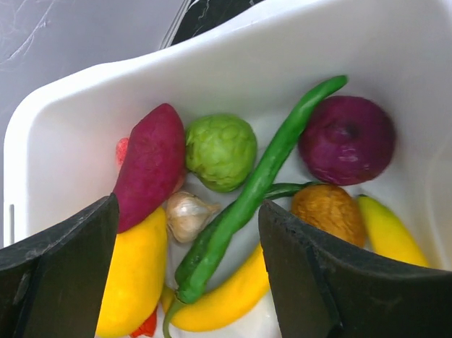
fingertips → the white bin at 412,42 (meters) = 0.15
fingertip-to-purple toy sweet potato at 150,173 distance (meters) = 0.10
